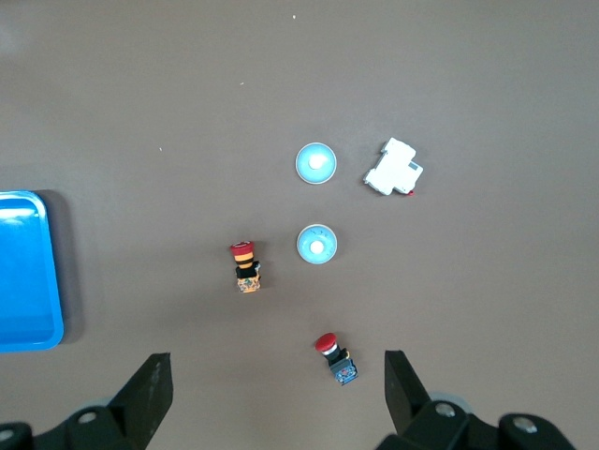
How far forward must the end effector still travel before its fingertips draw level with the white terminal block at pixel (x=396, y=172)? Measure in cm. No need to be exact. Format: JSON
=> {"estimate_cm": 39}
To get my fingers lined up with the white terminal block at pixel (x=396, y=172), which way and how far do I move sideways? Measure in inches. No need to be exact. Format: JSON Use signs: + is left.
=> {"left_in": -6}
